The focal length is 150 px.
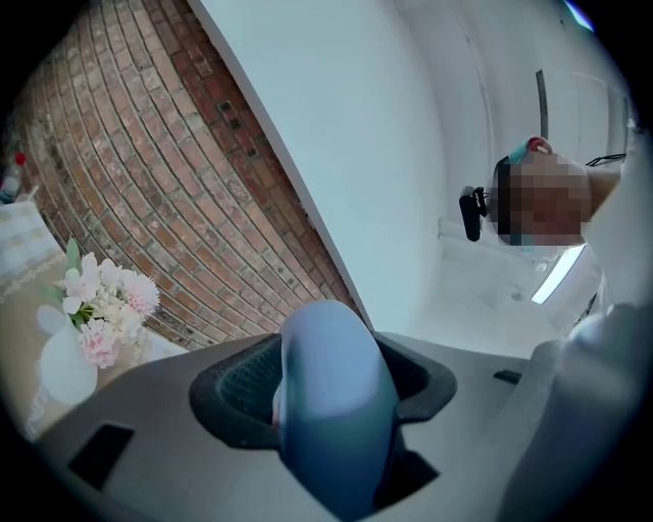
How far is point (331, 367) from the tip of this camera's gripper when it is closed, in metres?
0.03

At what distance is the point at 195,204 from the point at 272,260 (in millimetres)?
372

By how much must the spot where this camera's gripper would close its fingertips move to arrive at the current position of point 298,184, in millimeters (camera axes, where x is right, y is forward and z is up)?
(-112, 403, 330)

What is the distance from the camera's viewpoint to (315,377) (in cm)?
7.7

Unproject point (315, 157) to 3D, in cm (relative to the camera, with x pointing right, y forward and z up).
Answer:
(-4.0, 46.8, 35.5)

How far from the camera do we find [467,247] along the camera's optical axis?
1545 millimetres

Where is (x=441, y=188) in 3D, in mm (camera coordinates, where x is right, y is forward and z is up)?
(1190, 1311, 766)

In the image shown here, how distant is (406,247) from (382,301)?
0.44m

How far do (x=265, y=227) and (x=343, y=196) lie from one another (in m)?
0.34

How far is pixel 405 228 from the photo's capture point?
98.7 centimetres

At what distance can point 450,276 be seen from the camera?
1.92 meters

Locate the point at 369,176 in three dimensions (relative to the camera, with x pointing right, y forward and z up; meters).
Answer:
(0.194, 0.643, 0.387)

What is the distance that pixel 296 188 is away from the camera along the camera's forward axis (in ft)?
1.78

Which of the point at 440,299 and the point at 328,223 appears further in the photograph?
the point at 440,299

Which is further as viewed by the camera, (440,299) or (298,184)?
(440,299)

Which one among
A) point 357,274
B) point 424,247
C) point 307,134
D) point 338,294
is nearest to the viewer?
point 307,134

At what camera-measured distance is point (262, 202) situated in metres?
0.55

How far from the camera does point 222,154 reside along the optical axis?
0.41m

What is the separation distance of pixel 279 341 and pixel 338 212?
1.835 feet

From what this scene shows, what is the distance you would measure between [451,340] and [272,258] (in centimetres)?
270.0

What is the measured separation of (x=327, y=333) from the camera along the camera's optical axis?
9.8 centimetres

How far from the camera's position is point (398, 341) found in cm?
9.1

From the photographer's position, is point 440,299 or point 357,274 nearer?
point 357,274

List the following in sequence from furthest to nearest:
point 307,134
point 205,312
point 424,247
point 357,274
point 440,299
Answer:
1. point 440,299
2. point 424,247
3. point 357,274
4. point 205,312
5. point 307,134

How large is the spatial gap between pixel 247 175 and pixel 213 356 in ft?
1.98

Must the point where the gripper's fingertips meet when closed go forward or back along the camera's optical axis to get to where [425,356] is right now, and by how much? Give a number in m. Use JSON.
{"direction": "back", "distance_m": 0.043}

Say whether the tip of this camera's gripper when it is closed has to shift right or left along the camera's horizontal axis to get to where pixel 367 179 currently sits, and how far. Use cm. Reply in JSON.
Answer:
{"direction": "right", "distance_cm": 17.4}
